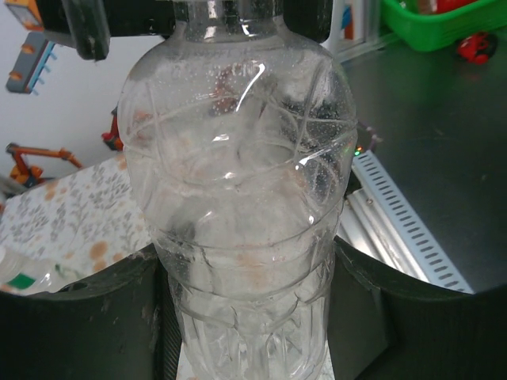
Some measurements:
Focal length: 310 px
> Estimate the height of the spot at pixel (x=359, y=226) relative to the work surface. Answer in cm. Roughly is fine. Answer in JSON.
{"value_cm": 0}
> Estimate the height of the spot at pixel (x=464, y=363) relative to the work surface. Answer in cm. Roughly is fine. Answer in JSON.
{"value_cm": 40}
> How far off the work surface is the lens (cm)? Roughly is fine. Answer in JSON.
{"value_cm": 46}
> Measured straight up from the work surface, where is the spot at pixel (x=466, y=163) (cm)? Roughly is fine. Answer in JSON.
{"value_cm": 0}
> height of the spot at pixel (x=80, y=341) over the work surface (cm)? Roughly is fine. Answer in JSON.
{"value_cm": 42}
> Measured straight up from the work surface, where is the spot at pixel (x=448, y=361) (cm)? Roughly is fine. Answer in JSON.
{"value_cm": 40}
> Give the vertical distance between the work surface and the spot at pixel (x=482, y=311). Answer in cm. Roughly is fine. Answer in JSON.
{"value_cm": 41}
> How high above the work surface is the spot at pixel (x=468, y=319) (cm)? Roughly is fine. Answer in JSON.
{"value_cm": 41}
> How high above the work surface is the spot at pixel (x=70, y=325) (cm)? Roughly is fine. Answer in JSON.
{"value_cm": 42}
